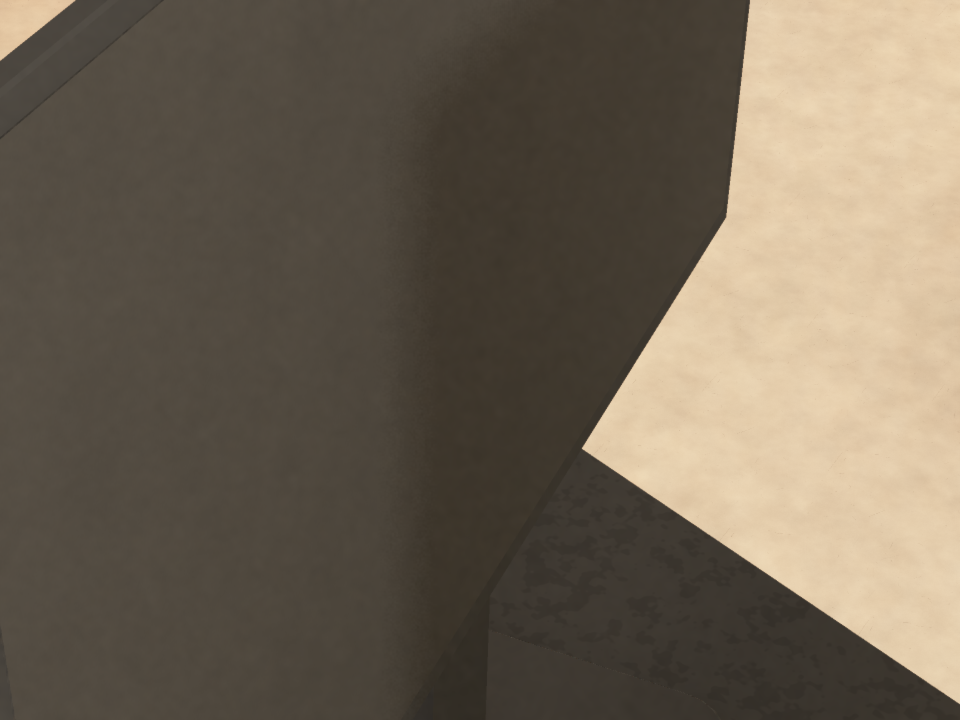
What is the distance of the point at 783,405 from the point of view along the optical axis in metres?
2.298

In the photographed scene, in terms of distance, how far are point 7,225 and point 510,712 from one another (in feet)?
1.872

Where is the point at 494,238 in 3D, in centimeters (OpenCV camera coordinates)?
(0.5, -4.1, 72.5)

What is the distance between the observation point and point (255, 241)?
54.7cm

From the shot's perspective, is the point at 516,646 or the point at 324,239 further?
the point at 516,646

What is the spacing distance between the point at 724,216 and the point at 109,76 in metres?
0.621

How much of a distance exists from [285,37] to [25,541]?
14.2cm

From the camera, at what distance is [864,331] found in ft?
7.896

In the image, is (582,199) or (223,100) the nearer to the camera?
(223,100)

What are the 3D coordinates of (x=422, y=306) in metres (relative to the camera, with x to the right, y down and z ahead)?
(-0.018, -0.017, 0.676)

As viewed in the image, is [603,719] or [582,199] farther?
[603,719]

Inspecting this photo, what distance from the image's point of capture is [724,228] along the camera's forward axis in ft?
8.411

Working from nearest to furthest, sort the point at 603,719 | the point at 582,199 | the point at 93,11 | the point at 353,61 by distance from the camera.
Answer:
the point at 93,11 → the point at 353,61 → the point at 582,199 → the point at 603,719

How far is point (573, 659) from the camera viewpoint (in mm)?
990

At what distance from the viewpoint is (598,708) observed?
966mm

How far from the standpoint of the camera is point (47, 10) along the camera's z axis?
2.949 m

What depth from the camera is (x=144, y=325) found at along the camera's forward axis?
0.502 metres

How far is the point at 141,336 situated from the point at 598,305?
39.0 cm

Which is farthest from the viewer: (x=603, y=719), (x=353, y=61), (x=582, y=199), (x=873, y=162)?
(x=873, y=162)

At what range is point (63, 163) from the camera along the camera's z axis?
449mm

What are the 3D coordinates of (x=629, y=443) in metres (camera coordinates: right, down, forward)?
(0.155, 0.087, 2.242)

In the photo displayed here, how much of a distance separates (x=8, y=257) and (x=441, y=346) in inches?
10.97

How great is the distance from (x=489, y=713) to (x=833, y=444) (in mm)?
1338
